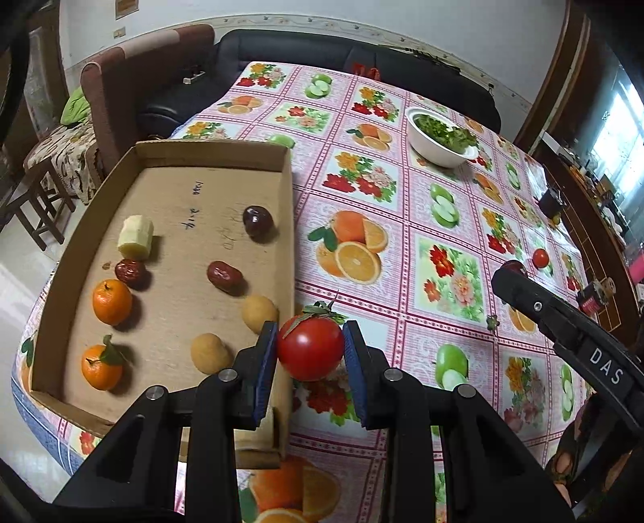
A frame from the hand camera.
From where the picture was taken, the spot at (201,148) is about 252mm away.
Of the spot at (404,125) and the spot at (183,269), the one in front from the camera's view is the spot at (183,269).
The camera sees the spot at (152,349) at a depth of 153mm.
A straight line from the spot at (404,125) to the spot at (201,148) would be 381mm long.
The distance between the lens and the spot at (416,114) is 361mm.
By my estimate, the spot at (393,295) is 220mm from the camera.
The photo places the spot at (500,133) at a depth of 1129mm.
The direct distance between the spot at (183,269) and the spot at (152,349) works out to 73mm.
